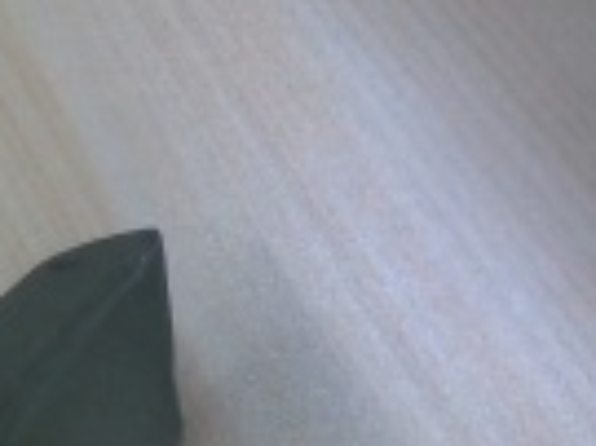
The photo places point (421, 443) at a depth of 10.0 cm.
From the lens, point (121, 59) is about 13.3 cm away.
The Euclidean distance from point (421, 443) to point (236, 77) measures 5.5 cm.
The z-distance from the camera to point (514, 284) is 10.7 cm.
